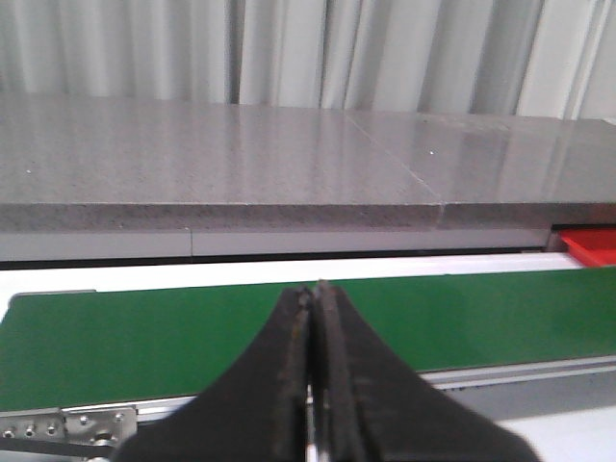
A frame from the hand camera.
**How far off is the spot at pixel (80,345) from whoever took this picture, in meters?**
Estimated at 0.417 m.

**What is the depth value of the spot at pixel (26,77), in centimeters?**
It's roughly 112.3 cm from the lens.

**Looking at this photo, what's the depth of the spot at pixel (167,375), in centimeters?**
Somewhere near 39.1 cm.

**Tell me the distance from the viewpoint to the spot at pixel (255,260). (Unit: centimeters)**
71.1 cm.

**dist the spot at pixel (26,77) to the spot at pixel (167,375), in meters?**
The distance is about 1.019 m.

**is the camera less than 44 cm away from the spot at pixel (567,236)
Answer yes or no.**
No

